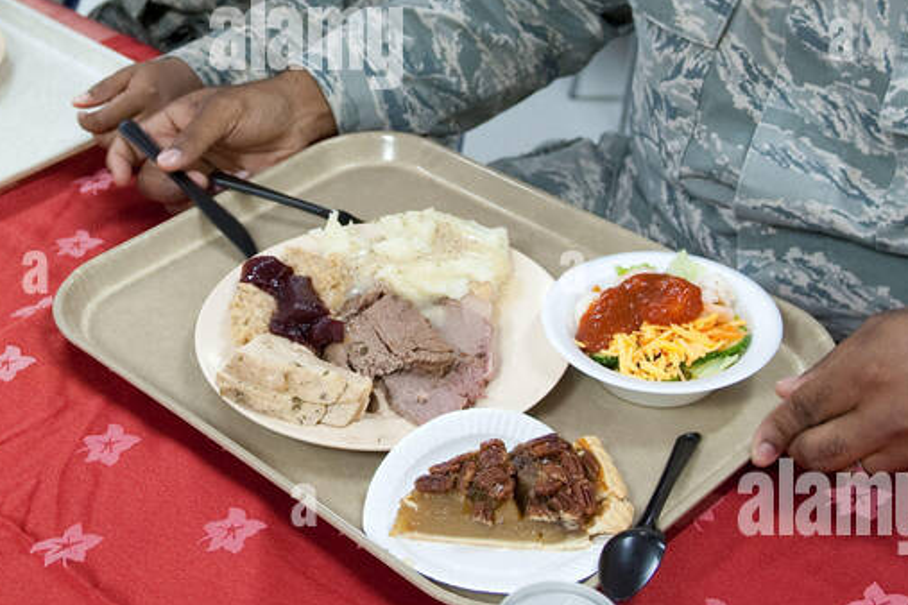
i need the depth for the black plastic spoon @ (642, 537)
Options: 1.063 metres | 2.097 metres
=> 1.063 metres
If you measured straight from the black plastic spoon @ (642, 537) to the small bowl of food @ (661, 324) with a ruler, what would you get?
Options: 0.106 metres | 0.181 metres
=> 0.181 metres
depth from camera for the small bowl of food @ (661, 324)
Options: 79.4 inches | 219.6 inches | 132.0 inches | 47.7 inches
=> 47.7 inches
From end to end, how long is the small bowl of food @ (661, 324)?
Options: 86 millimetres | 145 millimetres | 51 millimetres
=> 145 millimetres
